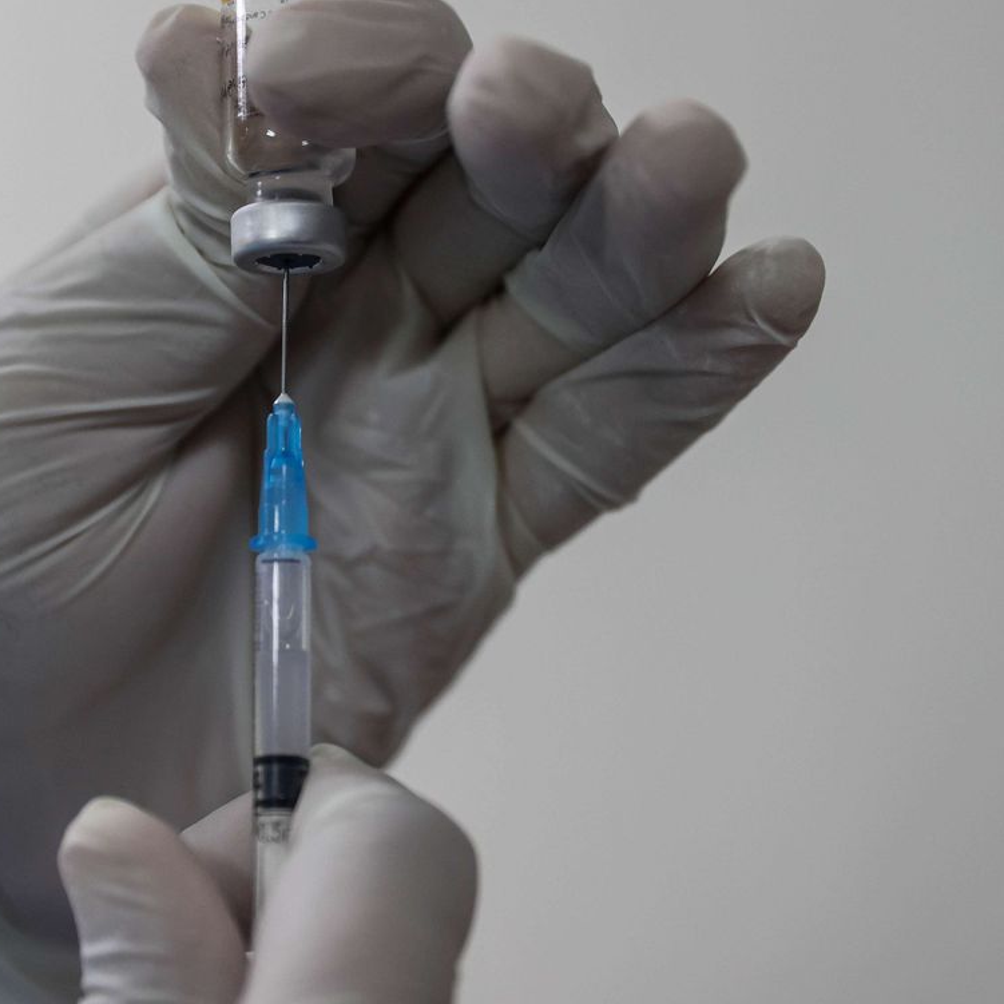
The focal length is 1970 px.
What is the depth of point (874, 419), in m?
0.326
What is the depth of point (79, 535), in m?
0.256
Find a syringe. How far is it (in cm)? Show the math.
Pixel: (281, 637)
Endpoints: (261, 907), (285, 277)
Span in the image = √((285 - 261)² + (907 - 277)²) = 630 px
Actual span ≈ 6.9 cm
Depth = focal length × actual span / span in the image = 1970 × 6.9 / 630 = 21.6 cm
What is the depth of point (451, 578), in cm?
26.3
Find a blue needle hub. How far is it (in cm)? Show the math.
Pixel: (282, 484)
Endpoints: (282, 548), (284, 392)
Span in the image = √((284 - 282)² + (548 - 392)²) = 156 px
Actual span ≈ 1.7 cm
Depth = focal length × actual span / span in the image = 1970 × 1.7 / 156 = 21.5 cm
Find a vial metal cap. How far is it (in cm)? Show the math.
Pixel: (289, 237)
Endpoints: (230, 237), (346, 238)
Span in the image = √((346 - 230)² + (238 - 237)²) = 116 px
Actual span ≈ 1.3 cm
Depth = focal length × actual span / span in the image = 1970 × 1.3 / 116 = 22.1 cm
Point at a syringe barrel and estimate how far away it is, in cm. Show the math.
Pixel: (282, 663)
Endpoints: (278, 801), (282, 547)
Span in the image = √((282 - 278)² + (801 - 547)²) = 254 px
Actual span ≈ 2.8 cm
Depth = focal length × actual span / span in the image = 1970 × 2.8 / 254 = 21.7 cm
